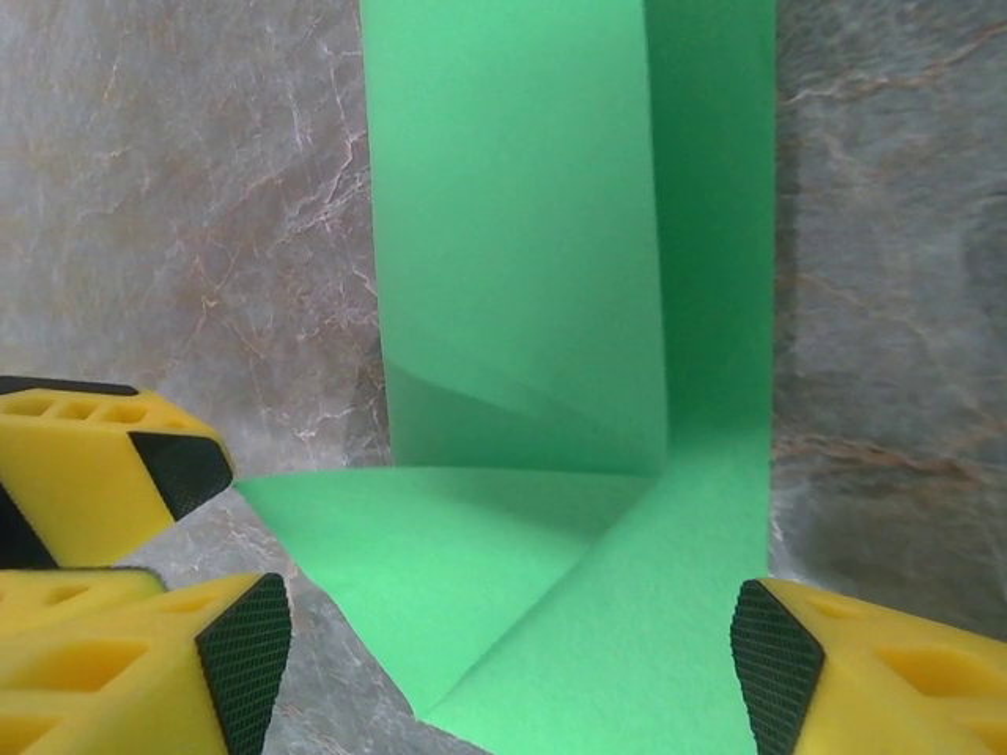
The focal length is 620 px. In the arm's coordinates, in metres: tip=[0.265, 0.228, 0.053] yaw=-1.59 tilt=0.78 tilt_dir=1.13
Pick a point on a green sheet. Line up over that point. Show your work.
Green sheet: pixel (571, 153)
Where the gripper would land: (637, 530)
Offset right in the image: about -0.016 m
Offset up in the image: about 0.073 m
Image right, in the arm's axes = (cos(yaw), sin(yaw)) = (cos(-1.59), sin(-1.59)) = (-0.019, -1.000)
Image up, in the arm's axes = (-sin(yaw), cos(yaw)) = (1.000, -0.019)
Move = offset right * image right + offset up * image up = -0.016 * (-0.019, -1.000) + 0.073 * (1.000, -0.019) = (0.073, 0.015) m
Target = tip + move = (0.265, 0.228) + (0.073, 0.015) = (0.338, 0.243) m
Length of the move = sqrt(0.073^2 + 0.015^2) = 0.075 m
Lined up to begin with (within 0.02 m)? 0.075 >= 0.02, so no
